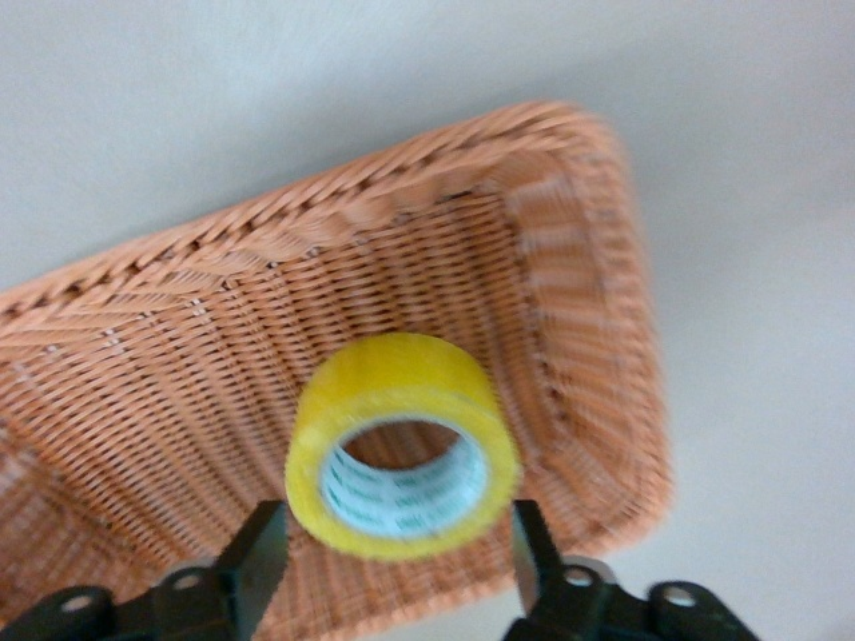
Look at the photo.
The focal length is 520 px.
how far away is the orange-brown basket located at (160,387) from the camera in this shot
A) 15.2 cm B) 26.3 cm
B
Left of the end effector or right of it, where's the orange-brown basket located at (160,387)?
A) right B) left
B
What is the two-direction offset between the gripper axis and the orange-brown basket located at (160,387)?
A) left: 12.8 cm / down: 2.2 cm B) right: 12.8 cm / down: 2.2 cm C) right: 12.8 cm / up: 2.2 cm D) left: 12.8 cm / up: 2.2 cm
D
